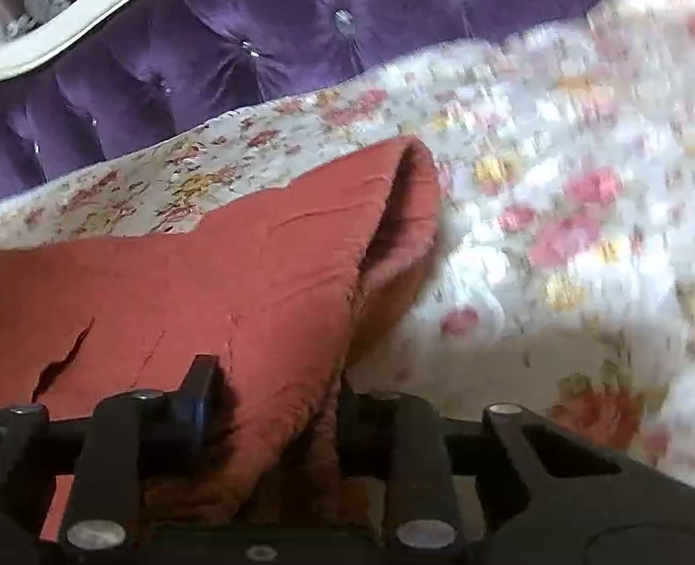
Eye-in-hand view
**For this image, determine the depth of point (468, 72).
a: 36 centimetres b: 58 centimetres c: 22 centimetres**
a

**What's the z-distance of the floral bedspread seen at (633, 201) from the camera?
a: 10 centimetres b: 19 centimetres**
b

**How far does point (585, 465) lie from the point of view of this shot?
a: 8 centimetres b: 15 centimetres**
a

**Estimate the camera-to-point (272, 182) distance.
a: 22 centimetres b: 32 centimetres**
b

